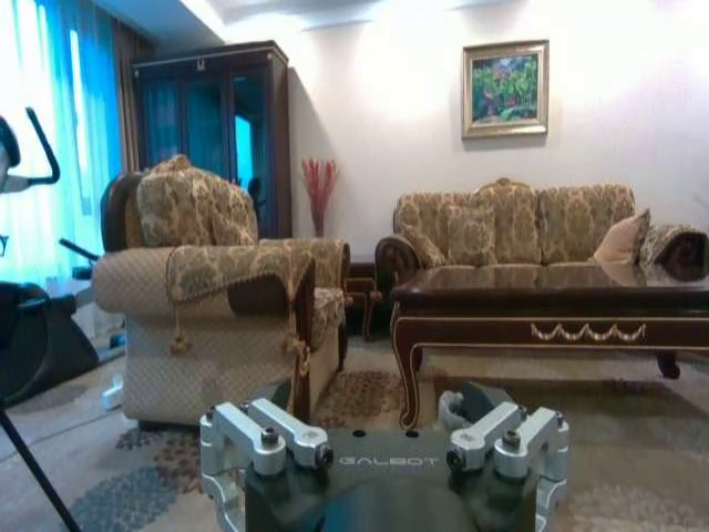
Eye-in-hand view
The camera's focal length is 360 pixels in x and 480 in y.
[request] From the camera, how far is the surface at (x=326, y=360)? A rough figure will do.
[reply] ~80 inches
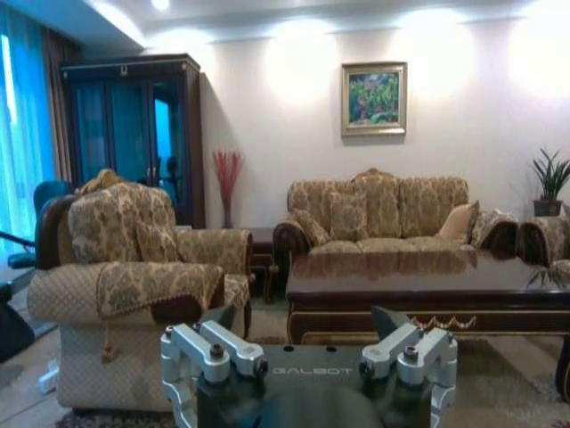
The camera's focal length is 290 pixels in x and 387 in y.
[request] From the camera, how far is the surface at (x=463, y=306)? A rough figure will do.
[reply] ~63 inches
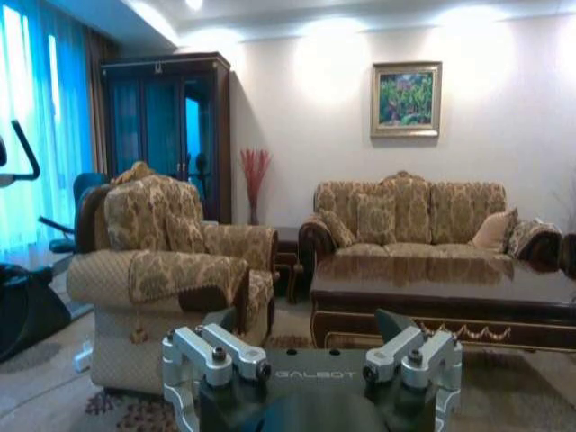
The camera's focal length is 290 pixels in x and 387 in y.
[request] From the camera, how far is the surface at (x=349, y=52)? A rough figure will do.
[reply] ~139 inches
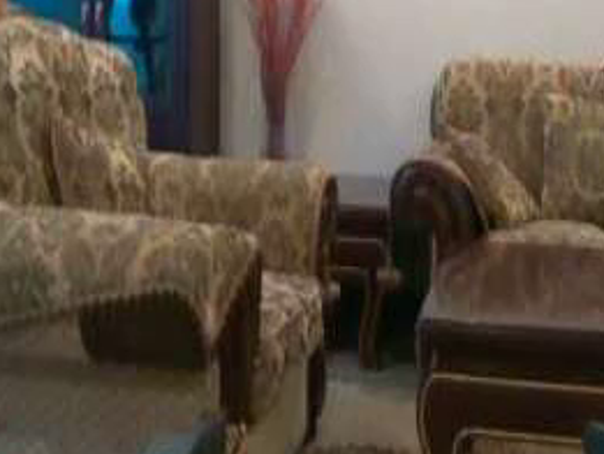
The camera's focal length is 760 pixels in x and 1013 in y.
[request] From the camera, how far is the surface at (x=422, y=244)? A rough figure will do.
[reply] ~112 inches
